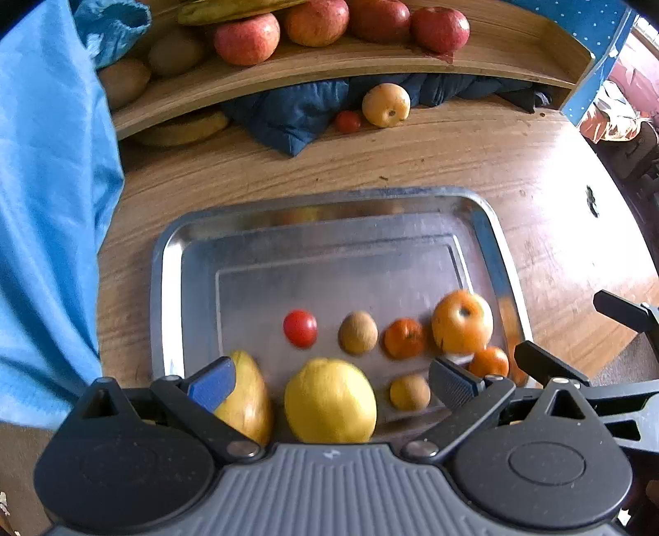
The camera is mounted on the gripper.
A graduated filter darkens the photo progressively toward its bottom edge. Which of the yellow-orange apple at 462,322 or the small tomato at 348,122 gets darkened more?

the yellow-orange apple

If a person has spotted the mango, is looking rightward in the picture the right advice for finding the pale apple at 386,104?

yes

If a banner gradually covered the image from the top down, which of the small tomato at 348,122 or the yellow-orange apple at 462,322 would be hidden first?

the small tomato

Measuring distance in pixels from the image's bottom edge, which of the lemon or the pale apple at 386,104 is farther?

the pale apple

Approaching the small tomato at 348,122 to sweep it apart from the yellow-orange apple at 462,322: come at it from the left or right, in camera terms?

right

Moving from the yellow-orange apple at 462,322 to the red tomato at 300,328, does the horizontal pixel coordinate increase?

no

